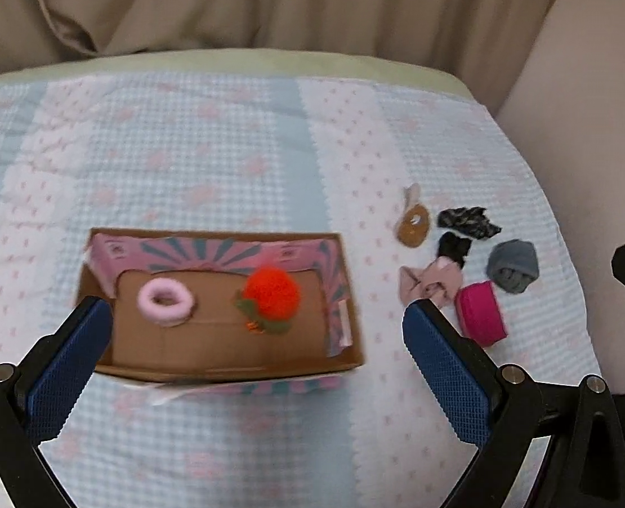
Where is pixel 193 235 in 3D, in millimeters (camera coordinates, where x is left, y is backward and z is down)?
(143, -402, -21)

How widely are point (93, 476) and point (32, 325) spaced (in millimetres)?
230

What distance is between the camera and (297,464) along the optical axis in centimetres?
38.3

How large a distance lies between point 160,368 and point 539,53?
3.841 ft

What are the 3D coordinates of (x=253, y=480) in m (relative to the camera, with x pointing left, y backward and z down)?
(0.060, -0.363, 0.286)

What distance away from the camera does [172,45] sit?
2.275 feet

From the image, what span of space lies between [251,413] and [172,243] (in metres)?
0.239

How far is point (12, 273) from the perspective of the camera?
1.271 feet

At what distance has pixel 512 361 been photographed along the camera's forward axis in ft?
1.640

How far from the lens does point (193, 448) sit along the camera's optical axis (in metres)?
0.365

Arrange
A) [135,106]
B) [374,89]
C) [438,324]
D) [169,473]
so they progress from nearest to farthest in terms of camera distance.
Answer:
[438,324] < [169,473] < [135,106] < [374,89]

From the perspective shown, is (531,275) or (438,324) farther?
(531,275)

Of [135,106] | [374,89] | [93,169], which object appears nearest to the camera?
[93,169]

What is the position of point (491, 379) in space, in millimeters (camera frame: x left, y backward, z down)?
(-47, -77, 34)

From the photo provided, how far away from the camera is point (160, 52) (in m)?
0.695

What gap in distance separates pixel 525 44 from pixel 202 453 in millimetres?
1201

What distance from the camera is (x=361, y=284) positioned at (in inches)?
20.54

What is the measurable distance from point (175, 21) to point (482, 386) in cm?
88.3

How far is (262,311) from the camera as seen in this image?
1.391 ft

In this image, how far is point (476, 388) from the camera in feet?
0.251

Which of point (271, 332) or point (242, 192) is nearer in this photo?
point (271, 332)

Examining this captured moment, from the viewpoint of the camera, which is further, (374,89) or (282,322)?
(374,89)

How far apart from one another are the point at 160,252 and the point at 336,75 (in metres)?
0.612
